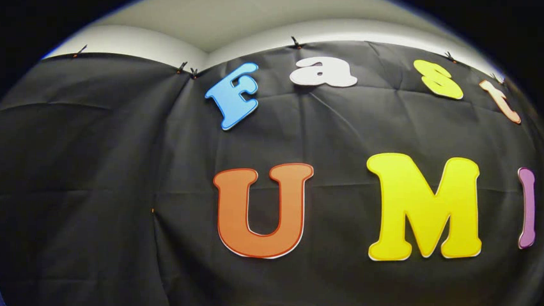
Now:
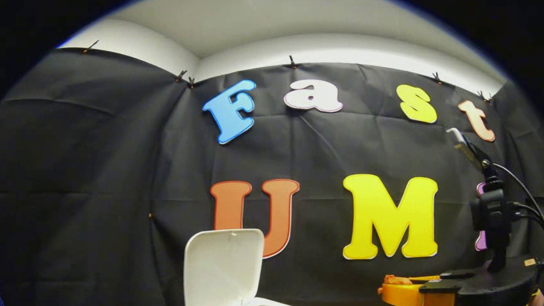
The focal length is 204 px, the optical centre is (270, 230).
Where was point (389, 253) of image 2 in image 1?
[426, 252]
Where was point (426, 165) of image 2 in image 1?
[462, 145]
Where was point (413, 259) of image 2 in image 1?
[453, 260]
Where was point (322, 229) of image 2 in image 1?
[342, 222]
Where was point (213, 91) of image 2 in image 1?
[216, 78]
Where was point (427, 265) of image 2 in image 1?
[469, 268]
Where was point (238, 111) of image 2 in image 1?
[241, 94]
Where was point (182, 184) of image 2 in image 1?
[185, 176]
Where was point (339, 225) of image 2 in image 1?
[363, 217]
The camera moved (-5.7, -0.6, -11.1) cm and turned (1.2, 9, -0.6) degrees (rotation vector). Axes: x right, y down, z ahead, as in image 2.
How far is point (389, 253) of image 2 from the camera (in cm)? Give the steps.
Match in image 1: (426, 252)
Lens distortion: too large to triangulate
Depth by eye ≈ 54.9 cm
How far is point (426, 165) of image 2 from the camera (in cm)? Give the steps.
Match in image 1: (462, 145)
Lens distortion: too large to triangulate
Depth by eye ≈ 52.3 cm
